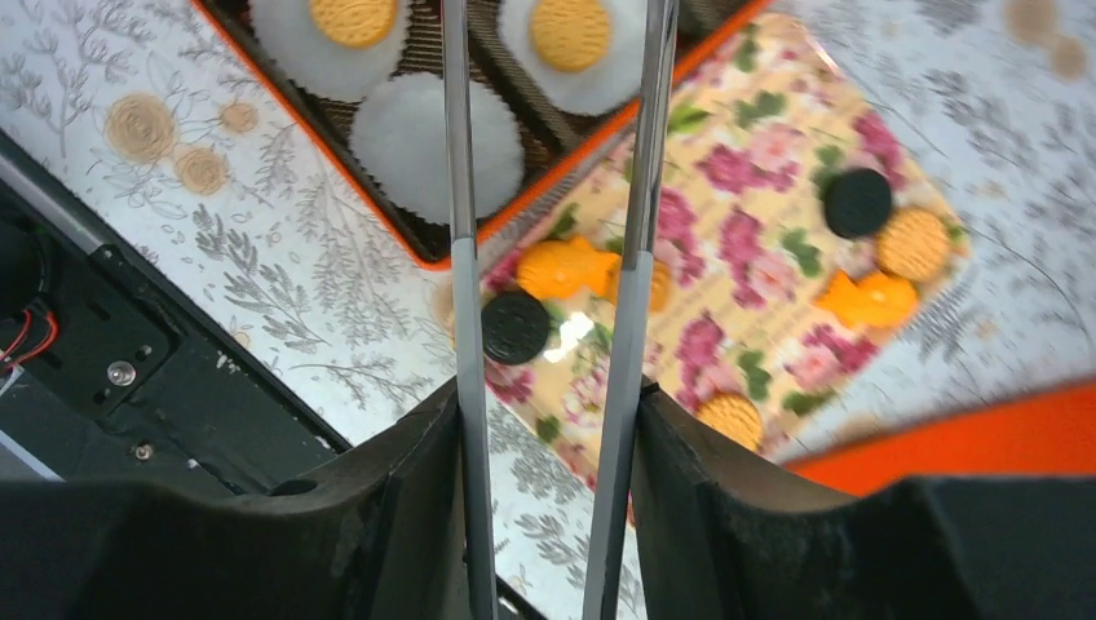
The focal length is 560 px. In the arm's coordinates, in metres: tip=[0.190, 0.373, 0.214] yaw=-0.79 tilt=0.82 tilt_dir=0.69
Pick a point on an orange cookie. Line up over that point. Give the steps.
Orange cookie: pixel (728, 412)
Spot straight below the gripper: (524, 327)
Offset right in the image ≈ 0.132 m
Offset up in the image ≈ -0.057 m
Image right, in the arm's axes = (cos(yaw), sin(yaw)) = (cos(-0.79), sin(-0.79)) = (0.704, -0.710)
Image up, in the arm's axes = (-sin(yaw), cos(yaw)) = (0.710, 0.704)
Move = offset right × image right + offset up × image up = 0.132 × (0.704, -0.710) + (-0.057) × (0.710, 0.704) = (0.052, -0.134) m
Target = tip + move = (0.190, 0.373) + (0.052, -0.134) = (0.242, 0.239) m
Distance to move = √(0.052² + (-0.134)²) = 0.144 m
Lined up already (within 0.02 m)? 0.144 ≥ 0.02, so no
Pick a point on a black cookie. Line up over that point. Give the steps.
Black cookie: pixel (515, 315)
Spot straight below the gripper: (524, 327)
Offset right in the image ≈ -0.005 m
Offset up in the image ≈ 0.008 m
Image right, in the arm's axes = (cos(yaw), sin(yaw)) = (cos(-0.79), sin(-0.79)) = (0.704, -0.710)
Image up, in the arm's axes = (-sin(yaw), cos(yaw)) = (0.710, 0.704)
Move = offset right × image right + offset up × image up = -0.005 × (0.704, -0.710) + 0.008 × (0.710, 0.704) = (0.002, 0.009) m
Target = tip + move = (0.190, 0.373) + (0.002, 0.009) = (0.192, 0.382) m
Distance to move = √(0.002² + 0.009²) = 0.009 m
Lined up already (within 0.02 m)? 0.009 < 0.02, so yes
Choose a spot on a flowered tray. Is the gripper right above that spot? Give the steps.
Flowered tray: pixel (778, 125)
Spot straight below the gripper: (524, 327)
Offset right in the image ≈ 0.166 m
Offset up in the image ≈ 0.128 m
Image right, in the arm's axes = (cos(yaw), sin(yaw)) = (cos(-0.79), sin(-0.79)) = (0.704, -0.710)
Image up, in the arm's axes = (-sin(yaw), cos(yaw)) = (0.710, 0.704)
Move = offset right × image right + offset up × image up = 0.166 × (0.704, -0.710) + 0.128 × (0.710, 0.704) = (0.208, -0.028) m
Target = tip + move = (0.190, 0.373) + (0.208, -0.028) = (0.398, 0.345) m
Distance to move = √(0.208² + (-0.028)²) = 0.210 m
Lined up (within 0.02 m)? 0.210 ≥ 0.02, so no
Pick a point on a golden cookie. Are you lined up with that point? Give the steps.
Golden cookie: pixel (915, 244)
Spot straight below the gripper: (524, 327)
Offset right in the image ≈ 0.258 m
Offset up in the image ≈ 0.051 m
Image right, in the arm's axes = (cos(yaw), sin(yaw)) = (cos(-0.79), sin(-0.79)) = (0.704, -0.710)
Image up, in the arm's axes = (-sin(yaw), cos(yaw)) = (0.710, 0.704)
Move = offset right × image right + offset up × image up = 0.258 × (0.704, -0.710) + 0.051 × (0.710, 0.704) = (0.218, -0.147) m
Target = tip + move = (0.190, 0.373) + (0.218, -0.147) = (0.408, 0.226) m
Distance to move = √(0.218² + (-0.147)²) = 0.263 m
Lined up (within 0.02 m)? 0.263 ≥ 0.02, so no
